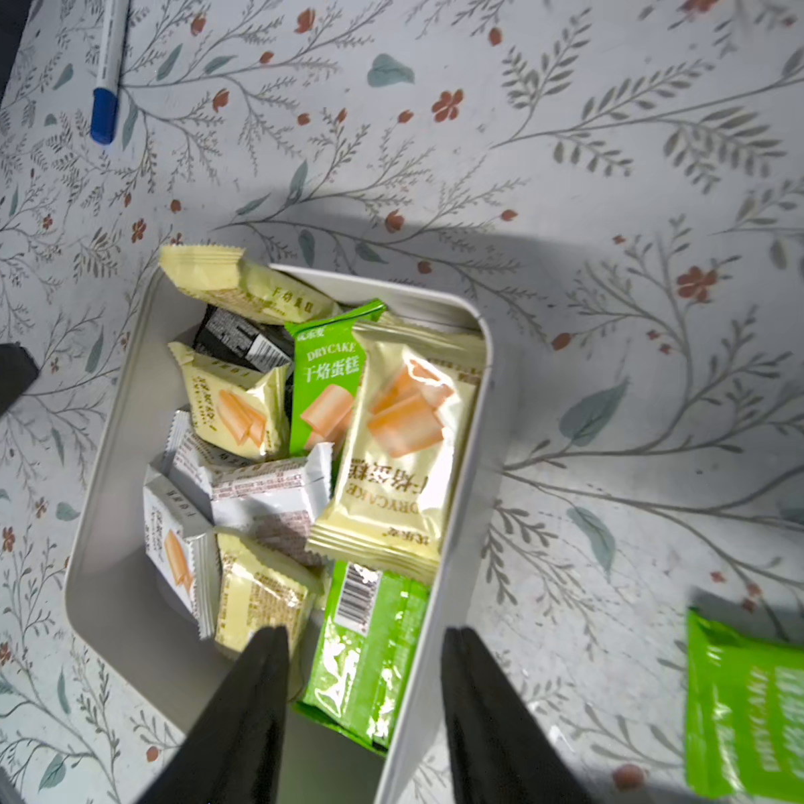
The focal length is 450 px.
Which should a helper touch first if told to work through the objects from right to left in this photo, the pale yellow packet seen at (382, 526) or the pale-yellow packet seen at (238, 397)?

the pale yellow packet

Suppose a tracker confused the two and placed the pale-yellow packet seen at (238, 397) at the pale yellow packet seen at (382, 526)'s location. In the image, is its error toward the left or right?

right

